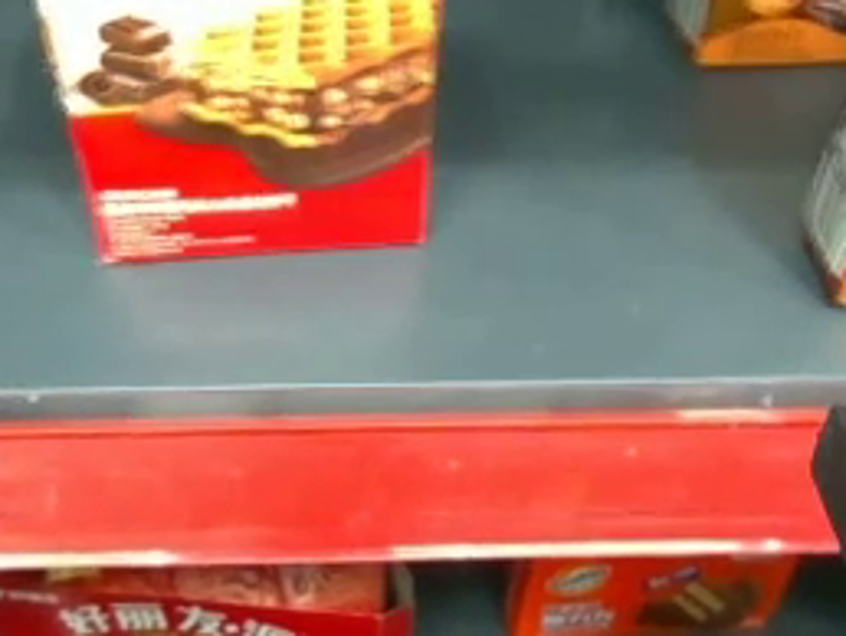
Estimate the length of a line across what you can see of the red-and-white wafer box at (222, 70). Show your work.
True size ~ 9.8 cm
Opposite edges: (54, 70), (437, 70)
Apparent size = 437 - 54 = 383 px
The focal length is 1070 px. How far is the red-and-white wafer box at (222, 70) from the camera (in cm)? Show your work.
Distance = focal length * true size / apparent size = 1070 * 9.8 / 383 = 27.4 cm
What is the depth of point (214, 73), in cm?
27.3
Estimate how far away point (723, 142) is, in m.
0.360
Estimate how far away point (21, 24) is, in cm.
41.0
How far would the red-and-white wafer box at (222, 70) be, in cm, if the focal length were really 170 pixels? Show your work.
Distance = focal length * true size / apparent size = 170 * 9.8 / 383 = 4.3 cm
